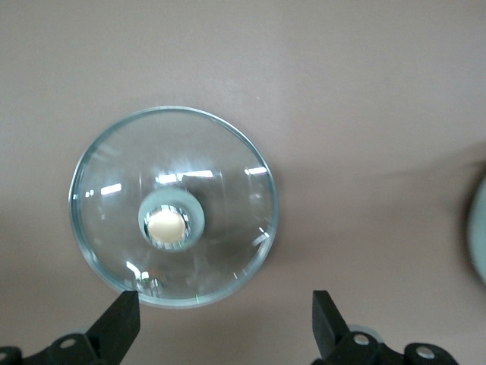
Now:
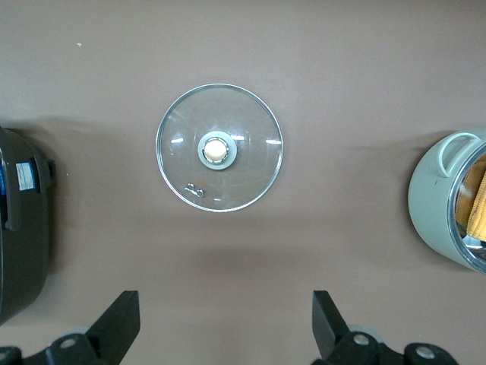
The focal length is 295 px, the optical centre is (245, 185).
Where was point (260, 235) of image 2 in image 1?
[260, 325]
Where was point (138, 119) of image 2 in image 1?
[34, 182]
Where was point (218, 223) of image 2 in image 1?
[194, 320]
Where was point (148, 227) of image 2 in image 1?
hidden
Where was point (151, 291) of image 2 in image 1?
out of view
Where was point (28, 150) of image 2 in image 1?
out of view
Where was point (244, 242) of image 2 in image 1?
[237, 338]
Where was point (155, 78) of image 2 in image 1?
[48, 113]
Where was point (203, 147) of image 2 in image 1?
[146, 226]
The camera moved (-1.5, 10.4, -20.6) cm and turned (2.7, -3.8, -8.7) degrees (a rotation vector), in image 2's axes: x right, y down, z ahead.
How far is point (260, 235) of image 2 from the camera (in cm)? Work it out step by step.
Same point in image 1: (260, 325)
Lens distortion: small
With the camera's turn undone = (260, 325) rotated by (-2.7, 3.8, 8.7) degrees = (257, 345)
Parallax in y = 345 − 235 = 110 px
Pixels from centre = 345 − 185 = 160 px
Depth = (focal length × move down − pixels from centre × move ahead) / parallax = (295 × 10.4 − 160 × (-20.6)) / 110 = (3068 − (-3296)) / 110 = 6364 / 110 = 57.9 cm
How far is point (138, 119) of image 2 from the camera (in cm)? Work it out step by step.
Same point in image 1: (34, 182)
Lens distortion: small
With the camera's turn undone = (34, 182) rotated by (-2.7, 3.8, 8.7) degrees = (64, 167)
Parallax in x = 64 − 138 = -74 px
Pixels from centre = 64 − 245 = -181 px
Depth = (focal length × move right − pixels from centre × move ahead) / parallax = (295 × (-1.5) − (-181) × (-20.6)) / (-74) = (-442.5 − 3728.6) / (-74) = -4171.1 / (-74) = 56.4 cm
